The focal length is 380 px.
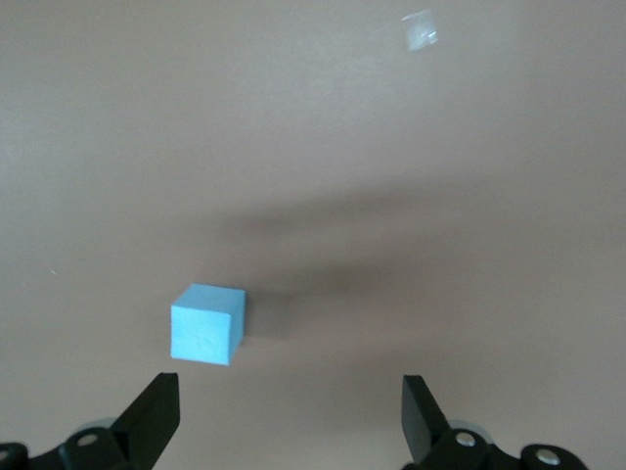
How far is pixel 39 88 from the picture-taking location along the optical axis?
0.386 metres

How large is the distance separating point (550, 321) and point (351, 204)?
26.2cm

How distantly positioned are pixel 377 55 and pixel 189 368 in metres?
0.415

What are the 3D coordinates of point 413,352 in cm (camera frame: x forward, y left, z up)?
(44.4, -11.4, -13.2)

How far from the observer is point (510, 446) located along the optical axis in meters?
0.473

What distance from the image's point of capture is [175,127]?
389mm

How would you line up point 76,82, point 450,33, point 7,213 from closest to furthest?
point 450,33 < point 76,82 < point 7,213

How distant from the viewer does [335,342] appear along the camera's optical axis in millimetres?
447

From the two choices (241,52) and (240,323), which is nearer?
(241,52)

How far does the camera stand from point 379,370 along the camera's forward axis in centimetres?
45.4

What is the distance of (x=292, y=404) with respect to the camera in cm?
47.6

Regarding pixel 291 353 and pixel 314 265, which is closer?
pixel 314 265

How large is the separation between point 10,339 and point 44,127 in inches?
10.76

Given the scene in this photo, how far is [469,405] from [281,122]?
39.8 centimetres

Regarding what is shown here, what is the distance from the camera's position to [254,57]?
0.366 meters

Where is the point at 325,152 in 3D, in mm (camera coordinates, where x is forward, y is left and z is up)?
(387, -9, 89)

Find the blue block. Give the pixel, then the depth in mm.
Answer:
(206, 324), 385 mm

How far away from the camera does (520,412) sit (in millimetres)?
458
